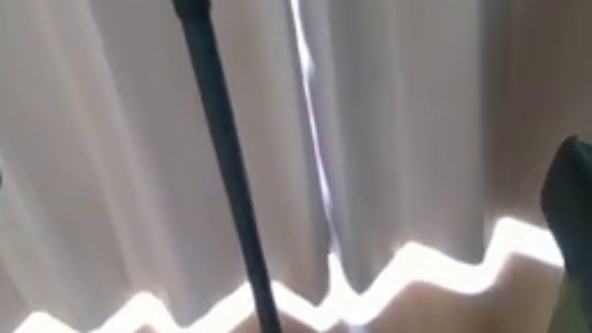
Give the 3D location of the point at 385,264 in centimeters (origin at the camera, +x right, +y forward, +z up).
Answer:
(12.7, 112.0, -14.4)

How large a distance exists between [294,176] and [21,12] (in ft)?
1.270

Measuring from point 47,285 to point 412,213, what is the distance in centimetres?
52.0

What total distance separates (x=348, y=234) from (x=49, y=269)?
41.5cm

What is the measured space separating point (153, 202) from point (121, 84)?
0.620ft

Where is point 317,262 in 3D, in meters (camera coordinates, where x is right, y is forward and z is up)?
(0.029, 1.071, -0.136)

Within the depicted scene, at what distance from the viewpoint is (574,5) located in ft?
2.811

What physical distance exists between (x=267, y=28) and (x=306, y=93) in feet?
0.343

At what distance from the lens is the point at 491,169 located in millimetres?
1020

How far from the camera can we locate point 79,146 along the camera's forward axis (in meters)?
0.864

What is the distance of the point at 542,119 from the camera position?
3.182 feet

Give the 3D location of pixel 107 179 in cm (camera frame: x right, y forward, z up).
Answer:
(-23.1, 90.2, -1.5)

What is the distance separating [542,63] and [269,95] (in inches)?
12.53

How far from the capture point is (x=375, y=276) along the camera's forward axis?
44.86 inches

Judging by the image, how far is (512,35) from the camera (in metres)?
0.876

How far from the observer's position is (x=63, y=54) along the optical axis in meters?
0.769

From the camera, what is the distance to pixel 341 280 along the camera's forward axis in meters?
1.128

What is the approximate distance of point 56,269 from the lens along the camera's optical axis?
100.9 cm
